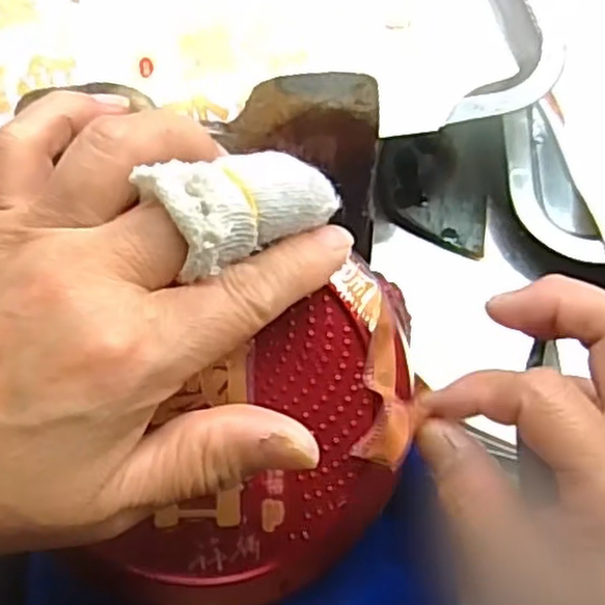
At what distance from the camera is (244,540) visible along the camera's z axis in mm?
234

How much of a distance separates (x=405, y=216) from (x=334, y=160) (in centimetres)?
12.5

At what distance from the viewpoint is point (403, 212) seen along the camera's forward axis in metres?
0.379

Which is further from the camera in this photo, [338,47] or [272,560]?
[338,47]

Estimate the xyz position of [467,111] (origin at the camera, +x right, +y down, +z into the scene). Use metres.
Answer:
(0.071, -0.083, 0.325)

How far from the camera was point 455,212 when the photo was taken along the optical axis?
38.2 cm

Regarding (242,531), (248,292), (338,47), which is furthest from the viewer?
(338,47)

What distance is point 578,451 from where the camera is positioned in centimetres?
21.3

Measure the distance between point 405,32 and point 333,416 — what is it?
21.0cm

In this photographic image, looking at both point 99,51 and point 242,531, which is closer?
point 242,531

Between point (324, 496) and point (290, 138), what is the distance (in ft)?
0.391

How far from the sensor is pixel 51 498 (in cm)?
18.0

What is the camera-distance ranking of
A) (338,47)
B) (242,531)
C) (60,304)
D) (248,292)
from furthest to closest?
1. (338,47)
2. (242,531)
3. (248,292)
4. (60,304)

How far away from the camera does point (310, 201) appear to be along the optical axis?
217 mm

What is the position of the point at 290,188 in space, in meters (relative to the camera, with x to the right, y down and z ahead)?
(-0.004, -0.032, 0.210)

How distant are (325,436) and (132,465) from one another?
0.068m

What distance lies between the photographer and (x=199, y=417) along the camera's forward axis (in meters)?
0.195

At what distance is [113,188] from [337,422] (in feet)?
0.331

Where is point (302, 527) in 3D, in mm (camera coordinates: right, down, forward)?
(0, 71, 237)

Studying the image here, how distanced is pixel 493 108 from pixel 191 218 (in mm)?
193

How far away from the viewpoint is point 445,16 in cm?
36.4

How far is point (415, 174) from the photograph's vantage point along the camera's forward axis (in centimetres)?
38.3
